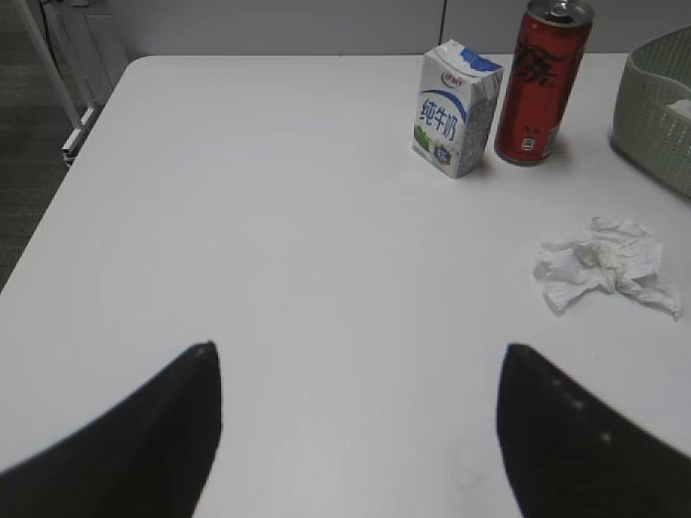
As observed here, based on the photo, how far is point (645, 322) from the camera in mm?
407

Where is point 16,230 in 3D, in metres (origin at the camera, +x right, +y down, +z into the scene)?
(-0.866, -0.076, 1.435)

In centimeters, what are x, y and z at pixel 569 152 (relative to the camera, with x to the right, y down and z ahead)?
(22.6, -10.7, 54.0)

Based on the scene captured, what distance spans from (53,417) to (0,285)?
45.68 inches

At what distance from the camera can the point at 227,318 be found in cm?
40.8

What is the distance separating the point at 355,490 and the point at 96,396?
7.13 inches

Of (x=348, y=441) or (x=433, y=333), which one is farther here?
(x=433, y=333)

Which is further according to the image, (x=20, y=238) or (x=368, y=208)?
(x=20, y=238)

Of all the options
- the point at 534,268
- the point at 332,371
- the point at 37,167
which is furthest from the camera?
the point at 37,167

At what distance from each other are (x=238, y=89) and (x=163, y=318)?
0.321 meters

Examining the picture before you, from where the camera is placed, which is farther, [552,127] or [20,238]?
[20,238]

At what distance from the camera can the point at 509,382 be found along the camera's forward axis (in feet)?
0.366

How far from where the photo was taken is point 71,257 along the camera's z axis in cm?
44.7

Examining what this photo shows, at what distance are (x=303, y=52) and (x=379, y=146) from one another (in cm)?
20.4

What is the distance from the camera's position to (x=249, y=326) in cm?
40.3

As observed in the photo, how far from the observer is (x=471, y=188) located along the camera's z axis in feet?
1.662

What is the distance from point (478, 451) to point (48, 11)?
154.8 centimetres

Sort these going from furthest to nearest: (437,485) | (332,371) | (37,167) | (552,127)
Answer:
(37,167) → (552,127) → (332,371) → (437,485)

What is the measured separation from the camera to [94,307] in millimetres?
414

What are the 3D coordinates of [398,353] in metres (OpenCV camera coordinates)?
(0.038, 0.068, 0.388)

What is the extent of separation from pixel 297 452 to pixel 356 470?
0.038 meters

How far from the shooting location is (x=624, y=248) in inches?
17.05

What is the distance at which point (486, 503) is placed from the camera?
321mm
